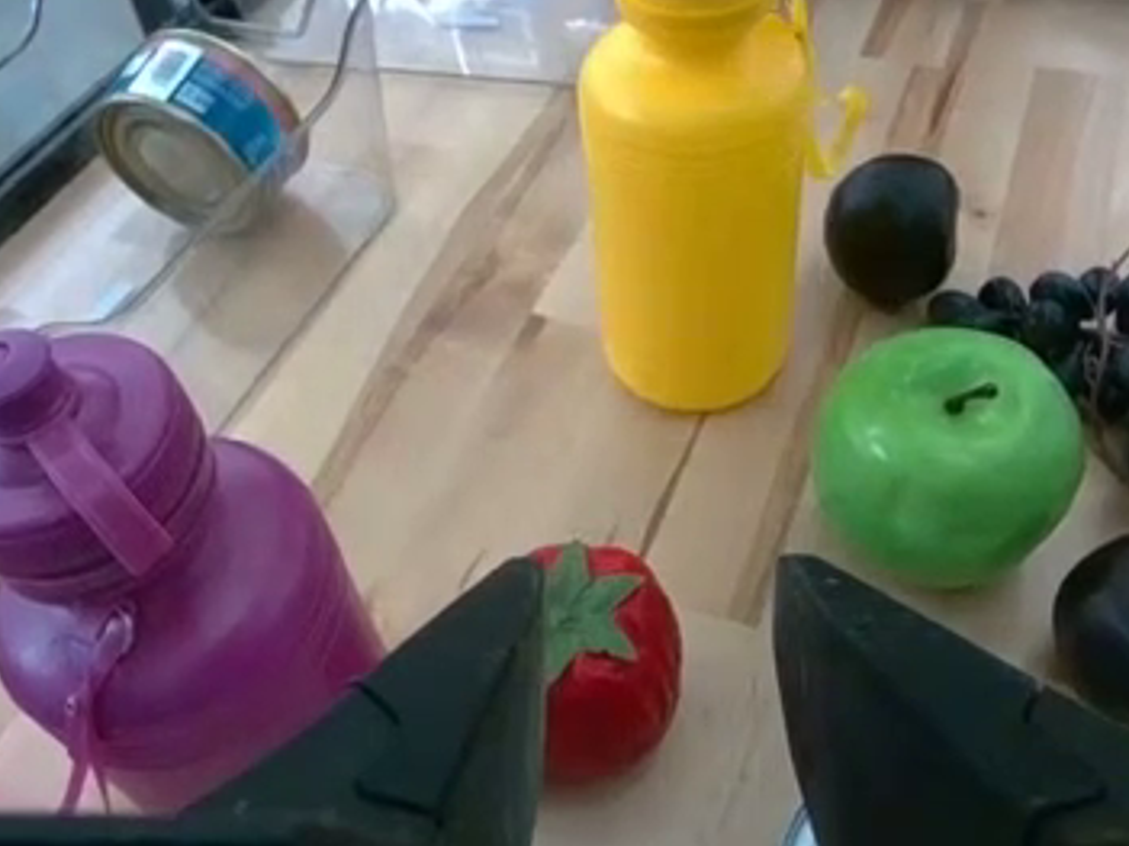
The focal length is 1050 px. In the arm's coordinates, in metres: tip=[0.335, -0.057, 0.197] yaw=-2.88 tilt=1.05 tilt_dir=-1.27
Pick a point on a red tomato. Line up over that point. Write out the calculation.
Red tomato: pixel (615, 648)
Spot straight below the gripper: below the image
Gap right in the image ~ -0.010 m
Gap up in the image ~ 0.074 m
Image right, in the arm's axes = (cos(yaw), sin(yaw)) = (cos(-2.88), sin(-2.88)) = (-0.966, -0.259)
Image up, in the arm's axes = (-sin(yaw), cos(yaw)) = (0.259, -0.966)
Move = gap right * image right + gap up * image up = -0.010 * (-0.966, -0.259) + 0.074 * (0.259, -0.966) = (0.029, -0.069) m
Target = tip + move = (0.335, -0.057) + (0.029, -0.069) = (0.364, -0.126) m
Distance to move = sqrt(0.029**2 + (-0.069)**2) = 0.075 m
Already lined up (within 0.02 m)? 0.075 >= 0.02, so no
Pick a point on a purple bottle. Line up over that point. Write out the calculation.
Purple bottle: pixel (181, 622)
Spot straight below the gripper: below the image
Gap right in the image ~ -0.089 m
Gap up in the image ~ 0.040 m
Image right, in the arm's axes = (cos(yaw), sin(yaw)) = (cos(-2.88), sin(-2.88)) = (-0.966, -0.259)
Image up, in the arm's axes = (-sin(yaw), cos(yaw)) = (0.259, -0.966)
Move = gap right * image right + gap up * image up = -0.089 * (-0.966, -0.259) + 0.040 * (0.259, -0.966) = (0.096, -0.016) m
Target = tip + move = (0.335, -0.057) + (0.096, -0.016) = (0.431, -0.073) m
Distance to move = sqrt(0.096**2 + (-0.016)**2) = 0.097 m
Already lined up (within 0.02 m)? 0.097 >= 0.02, so no
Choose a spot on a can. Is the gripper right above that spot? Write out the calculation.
Can: pixel (194, 127)
Spot straight below the gripper: below the image
Gap right in the image ~ -0.179 m
Gap up in the image ~ 0.315 m
Image right, in the arm's axes = (cos(yaw), sin(yaw)) = (cos(-2.88), sin(-2.88)) = (-0.966, -0.259)
Image up, in the arm's axes = (-sin(yaw), cos(yaw)) = (0.259, -0.966)
Move = gap right * image right + gap up * image up = -0.179 * (-0.966, -0.259) + 0.315 * (0.259, -0.966) = (0.254, -0.258) m
Target = tip + move = (0.335, -0.057) + (0.254, -0.258) = (0.589, -0.315) m
Distance to move = sqrt(0.254**2 + (-0.258)**2) = 0.362 m
Lined up (within 0.02 m)? 0.362 >= 0.02, so no
